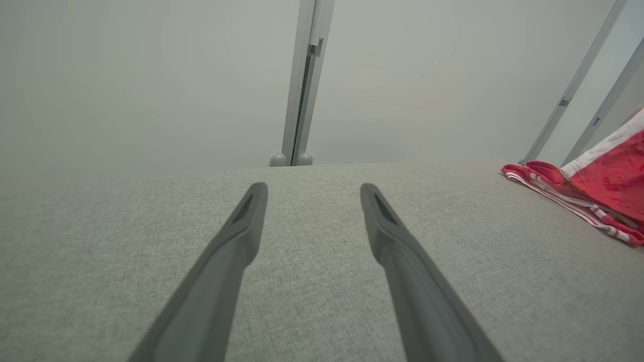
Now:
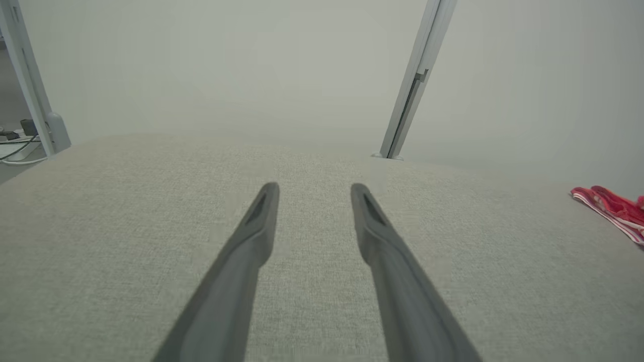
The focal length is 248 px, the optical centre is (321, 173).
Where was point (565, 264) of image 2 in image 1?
[579, 311]
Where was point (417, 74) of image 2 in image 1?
[311, 46]
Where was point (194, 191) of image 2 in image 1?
out of view
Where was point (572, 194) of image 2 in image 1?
[505, 173]
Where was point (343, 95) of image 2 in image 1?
[213, 79]
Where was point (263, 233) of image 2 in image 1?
on the gripper
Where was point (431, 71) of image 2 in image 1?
[326, 42]
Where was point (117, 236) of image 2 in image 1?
out of view
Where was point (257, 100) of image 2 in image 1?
[66, 99]
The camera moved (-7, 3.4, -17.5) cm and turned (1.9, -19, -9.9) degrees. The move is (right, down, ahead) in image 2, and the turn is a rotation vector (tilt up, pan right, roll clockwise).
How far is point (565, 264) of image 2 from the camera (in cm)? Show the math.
Match in image 1: (579, 311)
Lens distortion: too large to triangulate
Depth by eye: about 27.2 cm
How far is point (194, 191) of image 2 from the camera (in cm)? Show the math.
Match in image 1: out of view, so can't triangulate
Depth by eye: about 29.0 cm
